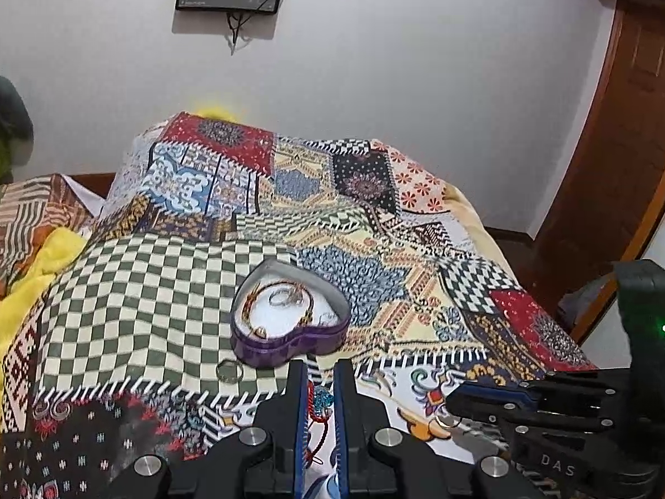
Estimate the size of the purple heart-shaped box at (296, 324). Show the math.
Real size: about 9.9 cm
Opposite edges: (232, 303), (344, 340)
Size in pixels = sqrt((344 - 232)^2 + (340 - 303)^2) = 118 px
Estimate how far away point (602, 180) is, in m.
1.405
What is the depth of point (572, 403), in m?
0.167
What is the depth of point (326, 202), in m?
0.618
